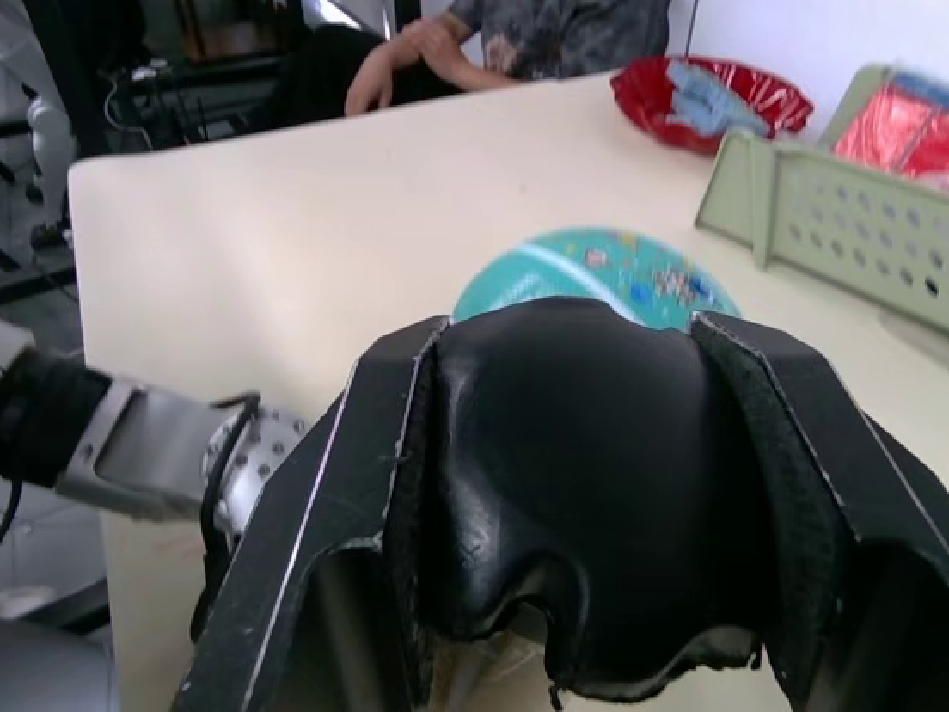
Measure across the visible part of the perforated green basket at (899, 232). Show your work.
Actual size ≈ 9.9 cm
Edge pixels: (872, 298), (919, 187)
Apparent size = √((919 − 872)² + (298 − 187)²) = 121 px
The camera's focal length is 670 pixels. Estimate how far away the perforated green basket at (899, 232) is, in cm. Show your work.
Depth = focal length × actual size / apparent size = 670 × 9.9 / 121 = 54.8 cm
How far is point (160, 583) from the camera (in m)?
0.35
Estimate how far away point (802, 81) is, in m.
0.91
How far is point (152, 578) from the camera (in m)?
0.35
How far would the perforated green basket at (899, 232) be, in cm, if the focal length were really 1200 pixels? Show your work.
Depth = focal length × actual size / apparent size = 1200 × 9.9 / 121 = 98.2 cm
